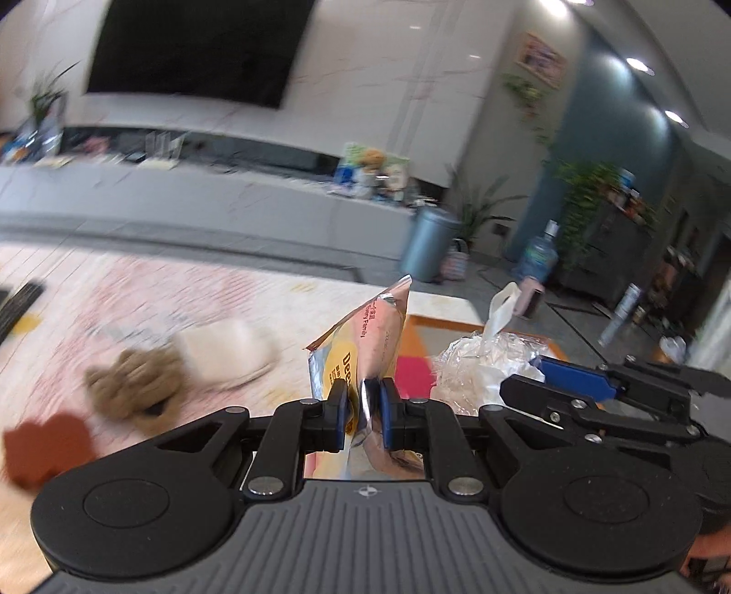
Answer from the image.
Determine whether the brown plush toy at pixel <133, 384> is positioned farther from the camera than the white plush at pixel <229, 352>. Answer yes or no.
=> no
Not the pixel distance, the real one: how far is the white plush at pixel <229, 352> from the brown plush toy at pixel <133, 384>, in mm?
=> 157mm
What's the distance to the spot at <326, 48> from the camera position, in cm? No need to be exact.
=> About 145cm.
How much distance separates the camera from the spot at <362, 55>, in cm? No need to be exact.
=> Around 152cm.
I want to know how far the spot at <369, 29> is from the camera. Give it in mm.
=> 1431mm from the camera.
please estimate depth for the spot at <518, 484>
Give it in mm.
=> It's about 53mm away.
